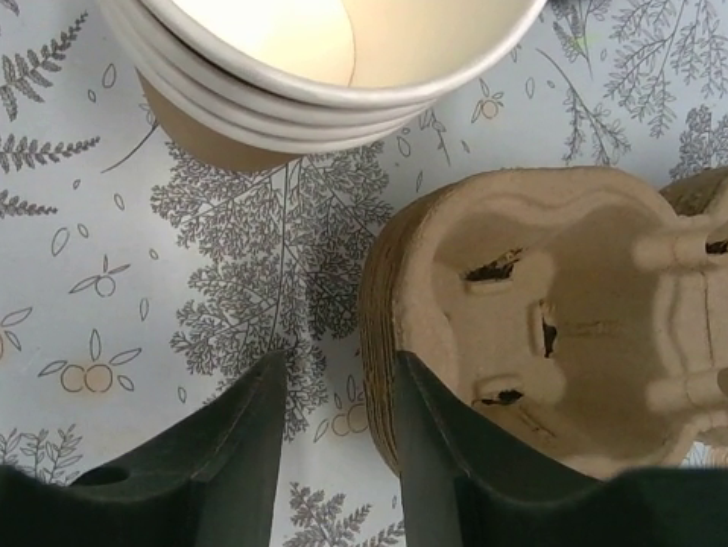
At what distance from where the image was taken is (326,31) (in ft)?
0.595

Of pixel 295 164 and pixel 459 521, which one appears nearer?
pixel 459 521

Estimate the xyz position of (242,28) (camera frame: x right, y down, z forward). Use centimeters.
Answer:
(-3.5, -7.1, 17.2)

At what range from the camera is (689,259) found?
0.652 feet

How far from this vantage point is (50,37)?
199mm

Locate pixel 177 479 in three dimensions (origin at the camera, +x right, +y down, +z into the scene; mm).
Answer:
(-23, 25, 70)

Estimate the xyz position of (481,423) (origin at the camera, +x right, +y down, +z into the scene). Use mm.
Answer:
(19, 24, 97)

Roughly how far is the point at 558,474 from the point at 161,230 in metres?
0.170

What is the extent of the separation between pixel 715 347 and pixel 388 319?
113mm

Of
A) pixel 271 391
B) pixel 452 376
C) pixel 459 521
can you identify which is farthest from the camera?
pixel 452 376

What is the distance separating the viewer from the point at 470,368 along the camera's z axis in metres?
0.211

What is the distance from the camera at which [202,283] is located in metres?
0.213

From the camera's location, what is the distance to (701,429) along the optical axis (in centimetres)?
19.4

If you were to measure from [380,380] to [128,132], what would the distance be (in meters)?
0.122

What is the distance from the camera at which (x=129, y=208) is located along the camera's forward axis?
0.205 m

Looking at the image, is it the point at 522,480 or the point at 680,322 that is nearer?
the point at 522,480

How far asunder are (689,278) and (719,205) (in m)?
0.030

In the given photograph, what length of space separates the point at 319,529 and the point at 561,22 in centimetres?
23.9

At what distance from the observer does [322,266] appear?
228mm

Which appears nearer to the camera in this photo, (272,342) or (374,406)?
(374,406)

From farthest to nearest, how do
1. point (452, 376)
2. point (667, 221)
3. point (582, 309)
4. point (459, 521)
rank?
point (582, 309) → point (667, 221) → point (452, 376) → point (459, 521)

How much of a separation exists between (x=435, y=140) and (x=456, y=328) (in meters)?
0.082

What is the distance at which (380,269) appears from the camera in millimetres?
176
